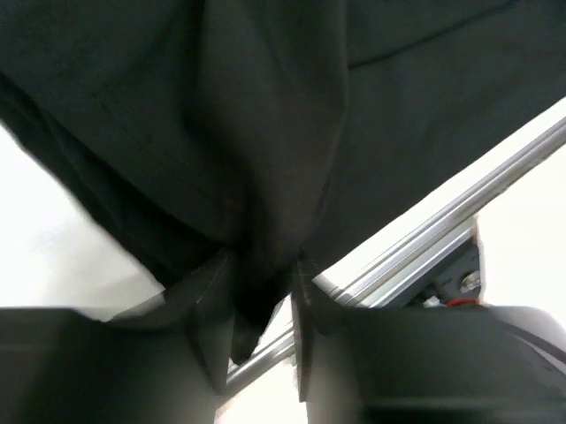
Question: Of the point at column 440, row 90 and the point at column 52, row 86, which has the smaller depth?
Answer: point at column 52, row 86

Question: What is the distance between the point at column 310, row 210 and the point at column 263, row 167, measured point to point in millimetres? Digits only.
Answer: 45

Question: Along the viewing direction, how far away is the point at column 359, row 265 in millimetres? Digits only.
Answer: 256

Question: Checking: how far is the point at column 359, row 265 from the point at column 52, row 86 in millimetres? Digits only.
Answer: 211

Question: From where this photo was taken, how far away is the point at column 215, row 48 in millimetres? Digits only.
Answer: 151

